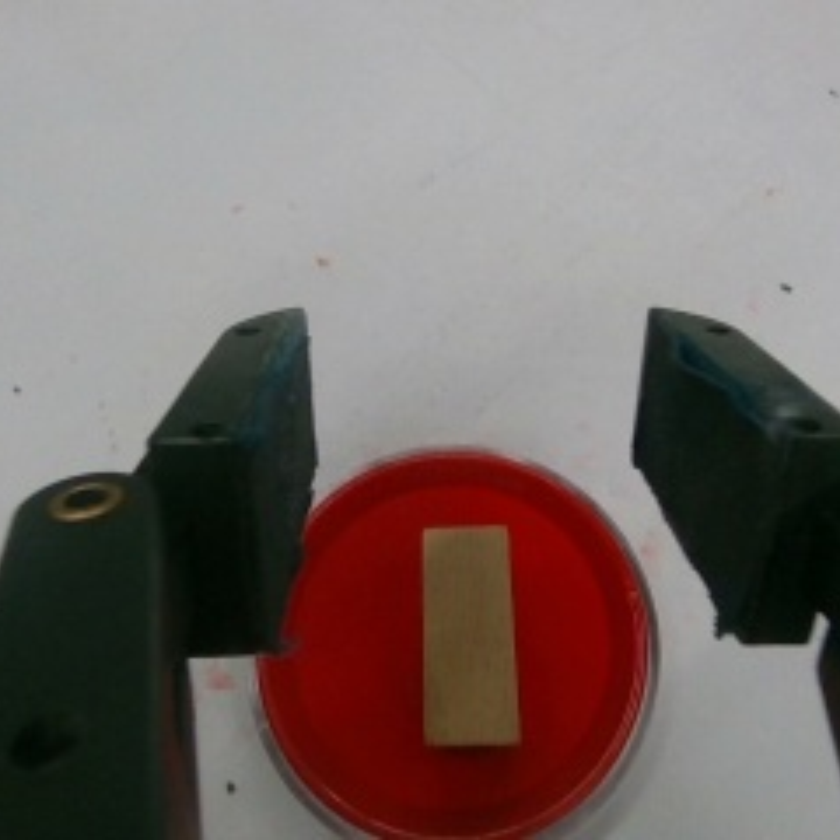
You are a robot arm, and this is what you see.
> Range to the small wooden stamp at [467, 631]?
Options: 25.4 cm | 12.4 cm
12.4 cm
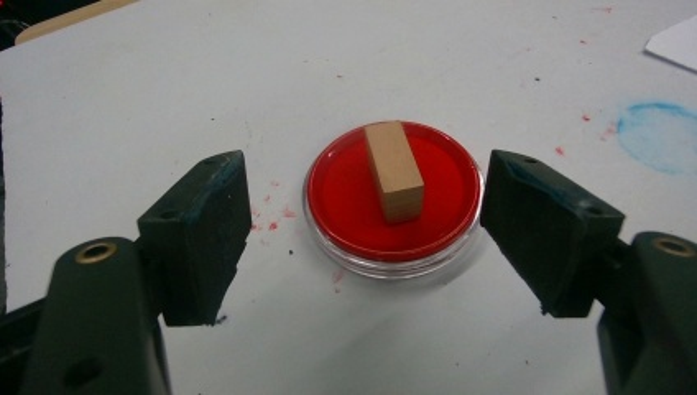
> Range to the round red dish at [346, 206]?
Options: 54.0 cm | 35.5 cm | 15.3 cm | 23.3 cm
15.3 cm
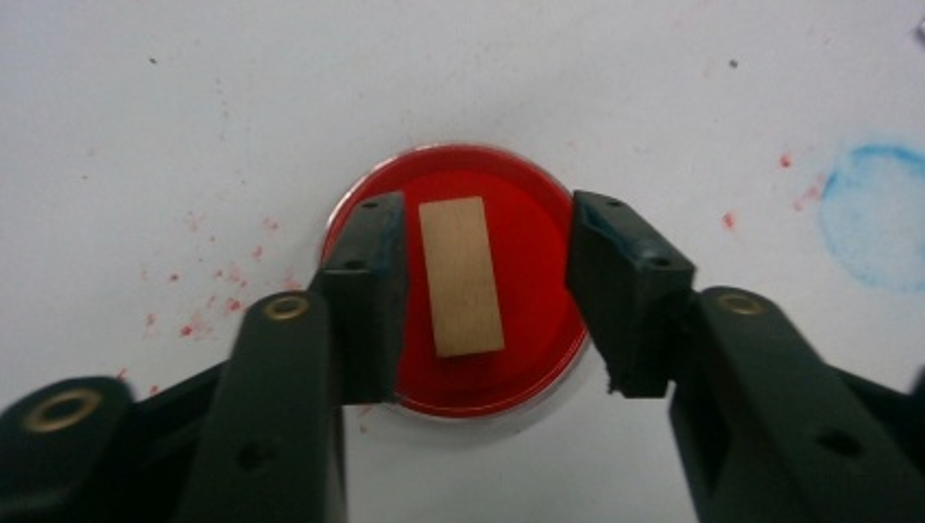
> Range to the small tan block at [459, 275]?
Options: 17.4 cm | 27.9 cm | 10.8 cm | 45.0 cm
10.8 cm
